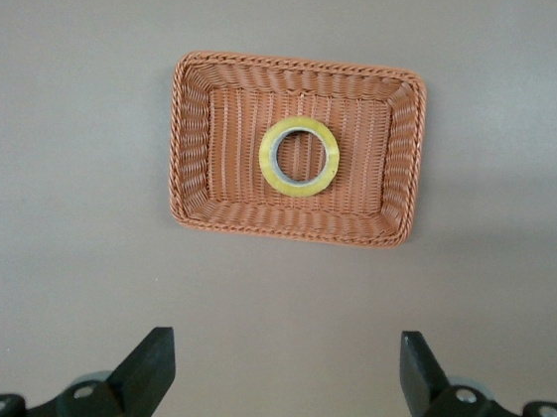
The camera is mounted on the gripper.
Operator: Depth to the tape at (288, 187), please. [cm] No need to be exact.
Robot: 56
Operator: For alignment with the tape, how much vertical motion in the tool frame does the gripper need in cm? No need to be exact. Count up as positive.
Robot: +6
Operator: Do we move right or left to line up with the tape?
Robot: left
